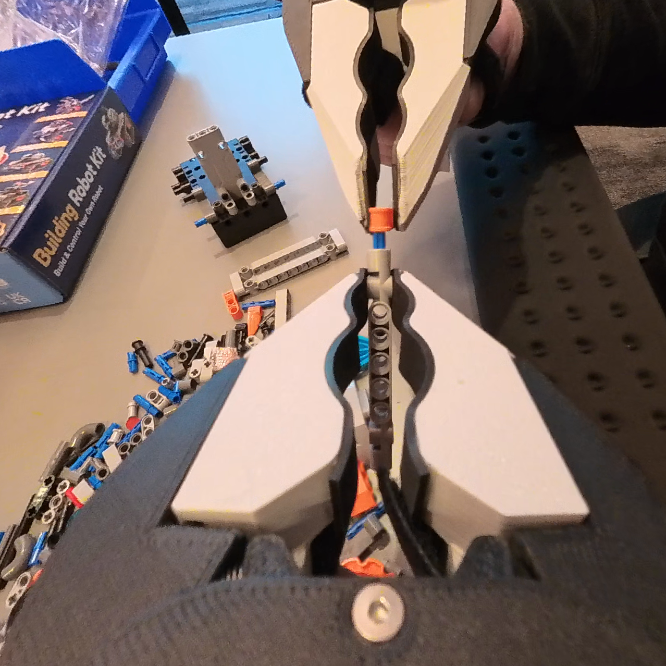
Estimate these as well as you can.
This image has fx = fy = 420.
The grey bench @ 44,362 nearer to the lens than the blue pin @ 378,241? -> No.
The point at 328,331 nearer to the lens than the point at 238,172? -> Yes.
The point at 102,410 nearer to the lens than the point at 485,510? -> No.
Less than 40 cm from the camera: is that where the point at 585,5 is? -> Yes.
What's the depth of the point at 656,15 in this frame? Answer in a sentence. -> The camera sees the point at 656,15 at a depth of 24.4 cm.
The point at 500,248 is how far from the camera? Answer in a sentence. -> The photo places the point at 500,248 at a depth of 26.0 cm.
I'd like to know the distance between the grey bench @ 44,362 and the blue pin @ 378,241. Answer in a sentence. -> Taking depth into account, the grey bench @ 44,362 and the blue pin @ 378,241 are 29.3 cm apart.
